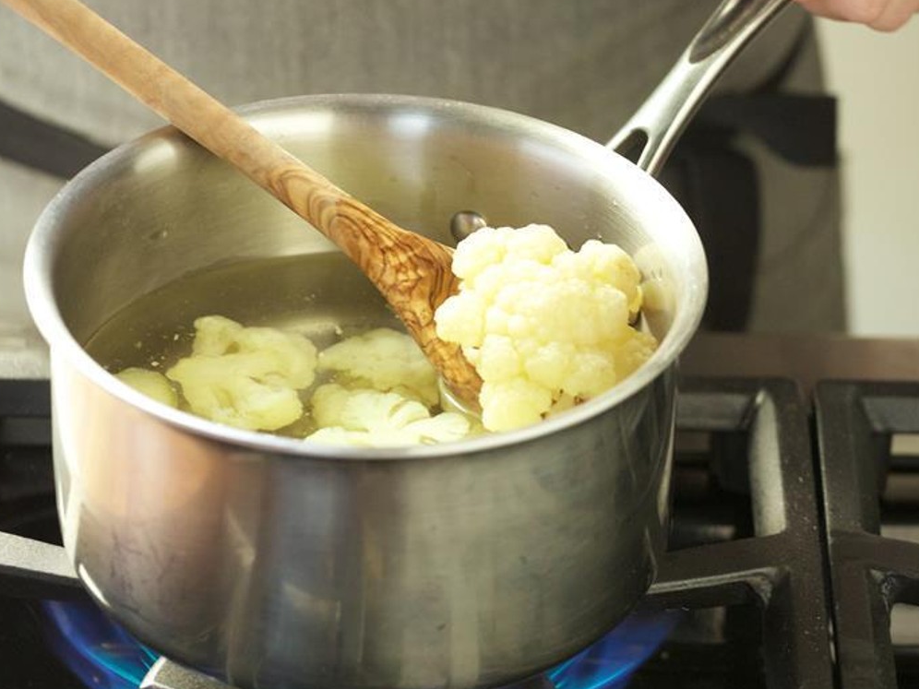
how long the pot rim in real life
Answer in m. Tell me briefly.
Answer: The length of the pot rim is about 0.180 meters.
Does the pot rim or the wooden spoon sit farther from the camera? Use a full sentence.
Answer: Comparing the pot rim with the wooden spoon, the object at greater depth is the wooden spoon.
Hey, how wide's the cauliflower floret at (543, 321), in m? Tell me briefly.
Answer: In reality, the cauliflower floret at (543, 321) is 0.054 meters wide.
